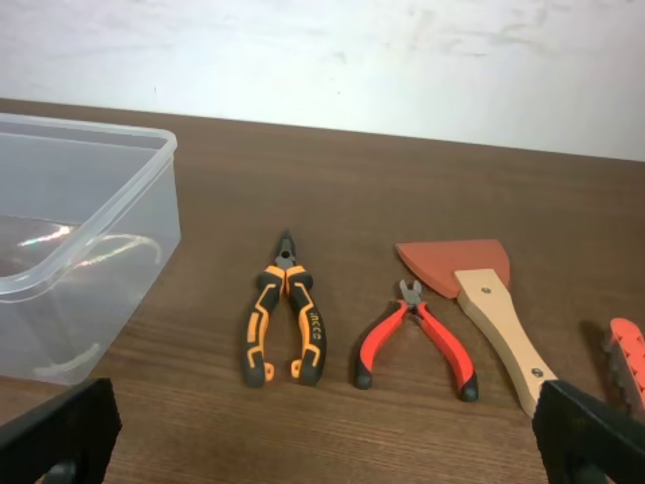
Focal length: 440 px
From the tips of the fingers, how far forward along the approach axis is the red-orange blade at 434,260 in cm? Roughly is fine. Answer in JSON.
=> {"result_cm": 26}
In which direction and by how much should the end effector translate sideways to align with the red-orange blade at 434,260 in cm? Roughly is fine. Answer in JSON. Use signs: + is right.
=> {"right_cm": 9}
